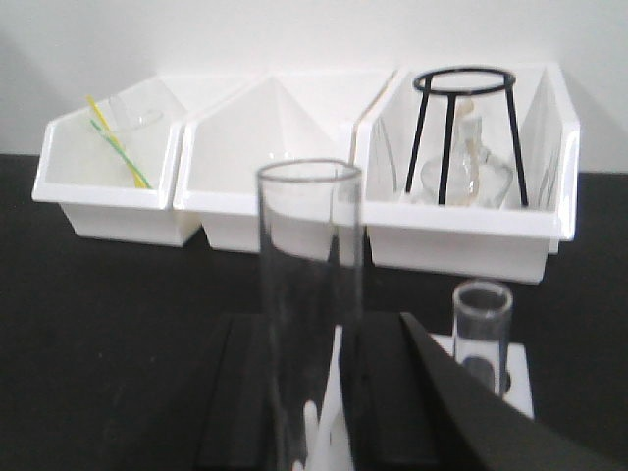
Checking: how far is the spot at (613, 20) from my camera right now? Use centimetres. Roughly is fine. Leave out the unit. 45
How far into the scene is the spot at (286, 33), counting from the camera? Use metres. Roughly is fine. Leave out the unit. 0.55
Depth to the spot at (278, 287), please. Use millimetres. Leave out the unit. 92
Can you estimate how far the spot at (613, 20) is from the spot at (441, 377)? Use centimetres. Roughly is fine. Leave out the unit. 49
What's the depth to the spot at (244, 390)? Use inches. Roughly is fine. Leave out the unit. 3
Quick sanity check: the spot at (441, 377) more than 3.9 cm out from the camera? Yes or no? yes
